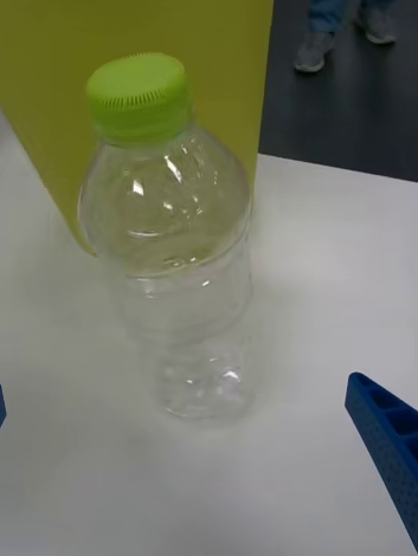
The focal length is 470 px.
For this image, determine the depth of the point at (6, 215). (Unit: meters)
It's 0.405m away.
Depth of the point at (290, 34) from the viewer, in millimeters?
The camera is 2237mm from the point at (290, 34).
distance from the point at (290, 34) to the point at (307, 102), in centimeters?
About 61.6cm apart.
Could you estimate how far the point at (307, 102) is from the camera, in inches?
73.1in or so.
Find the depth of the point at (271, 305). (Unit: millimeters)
Maybe 326mm.
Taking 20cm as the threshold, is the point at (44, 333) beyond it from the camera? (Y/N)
Y
